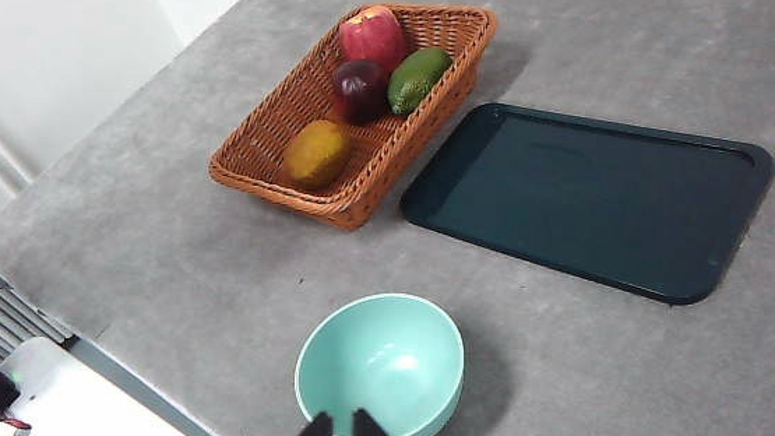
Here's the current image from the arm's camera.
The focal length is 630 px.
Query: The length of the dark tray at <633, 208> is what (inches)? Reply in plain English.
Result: Looks like 10.5 in.
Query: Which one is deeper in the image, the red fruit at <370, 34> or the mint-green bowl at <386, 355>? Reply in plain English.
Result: It would be the red fruit.
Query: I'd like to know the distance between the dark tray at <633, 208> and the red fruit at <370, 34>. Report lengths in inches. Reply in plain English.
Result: About 12.8 in, straight-line.
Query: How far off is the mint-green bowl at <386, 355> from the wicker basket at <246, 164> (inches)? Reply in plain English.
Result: About 10.9 in, straight-line.
